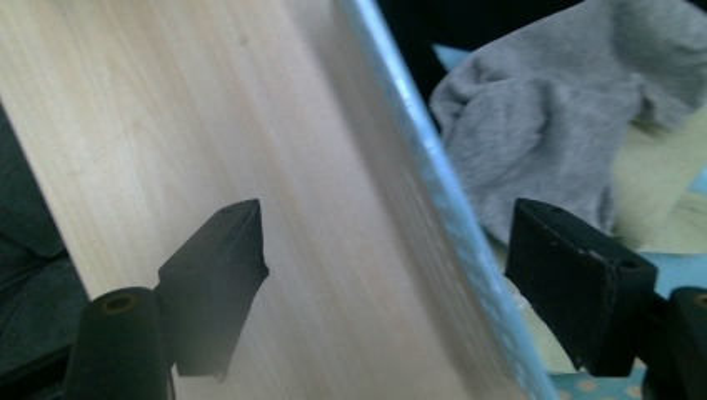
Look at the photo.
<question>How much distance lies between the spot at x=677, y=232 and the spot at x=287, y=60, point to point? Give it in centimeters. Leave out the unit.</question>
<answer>24.0</answer>
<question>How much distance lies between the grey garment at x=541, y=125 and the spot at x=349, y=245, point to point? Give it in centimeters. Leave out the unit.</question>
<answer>12.0</answer>
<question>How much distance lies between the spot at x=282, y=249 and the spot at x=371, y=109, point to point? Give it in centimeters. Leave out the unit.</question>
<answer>9.8</answer>
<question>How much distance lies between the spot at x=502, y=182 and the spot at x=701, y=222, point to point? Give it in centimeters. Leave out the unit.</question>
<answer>11.9</answer>
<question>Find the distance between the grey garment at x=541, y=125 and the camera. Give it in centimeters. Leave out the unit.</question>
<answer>17.7</answer>
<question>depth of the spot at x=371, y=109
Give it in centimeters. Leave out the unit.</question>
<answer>21.4</answer>
